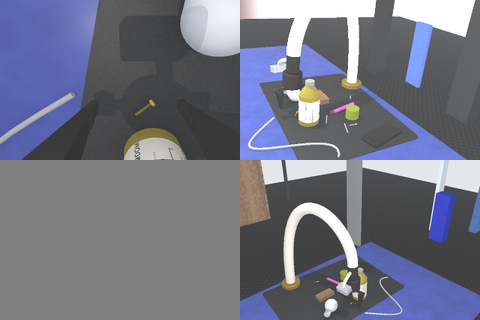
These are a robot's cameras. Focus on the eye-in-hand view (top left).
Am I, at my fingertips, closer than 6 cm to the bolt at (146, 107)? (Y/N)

Y

